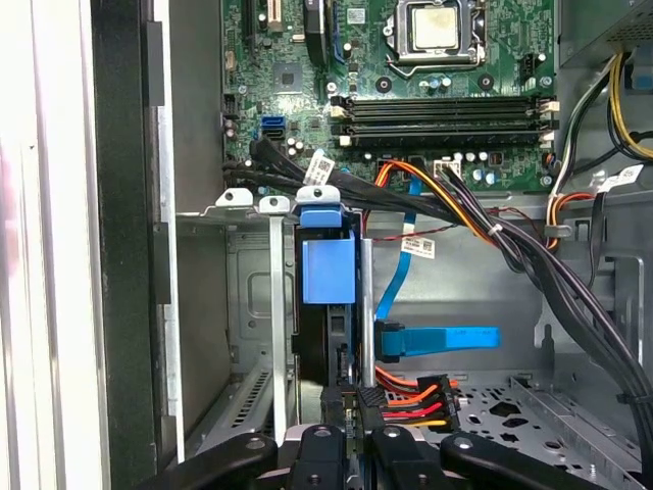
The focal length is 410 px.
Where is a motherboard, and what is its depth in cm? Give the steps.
Pixel: (368, 82)
Edge pixels: (223, 95), (553, 95)
Apparent size = 553 − 223 = 330 px
Actual size ≈ 24.2 cm
Distance from the camera = focal length × actual size ÷ apparent size = 410 × 24.2 ÷ 330 = 30.1 cm
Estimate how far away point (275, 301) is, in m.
0.170
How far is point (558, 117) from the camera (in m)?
0.303
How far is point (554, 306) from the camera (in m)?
0.208
